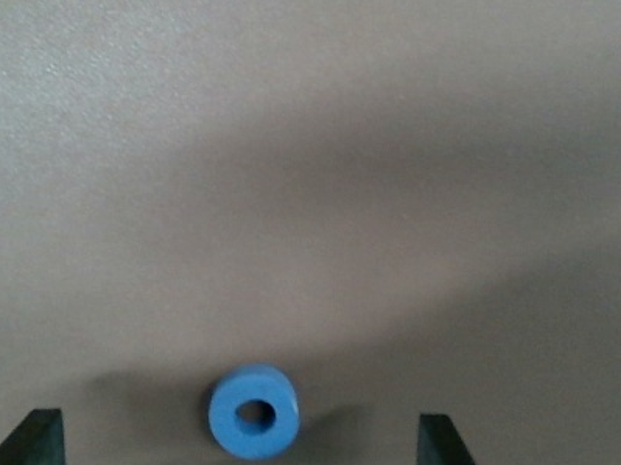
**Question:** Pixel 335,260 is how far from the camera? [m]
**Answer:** Approx. 0.164 m

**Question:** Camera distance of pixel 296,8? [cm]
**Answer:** Approx. 15.2 cm

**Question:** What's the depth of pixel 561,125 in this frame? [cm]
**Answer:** Approx. 16.0 cm

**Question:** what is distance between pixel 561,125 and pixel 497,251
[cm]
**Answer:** Approx. 3.7 cm

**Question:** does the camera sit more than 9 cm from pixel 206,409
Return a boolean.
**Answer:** True

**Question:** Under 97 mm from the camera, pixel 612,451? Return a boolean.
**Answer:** False

